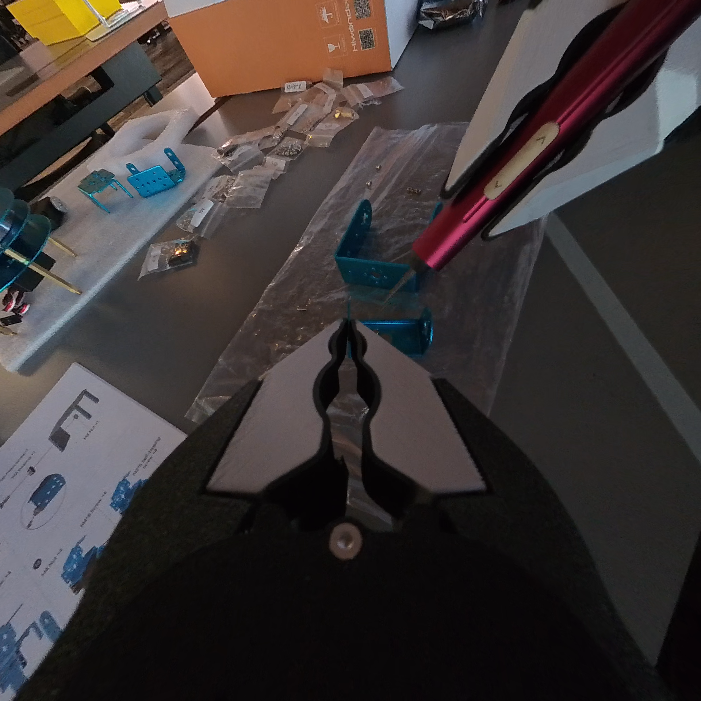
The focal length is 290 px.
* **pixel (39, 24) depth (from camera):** 94.5 cm
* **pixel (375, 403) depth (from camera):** 9.1 cm
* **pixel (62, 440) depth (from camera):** 21.5 cm
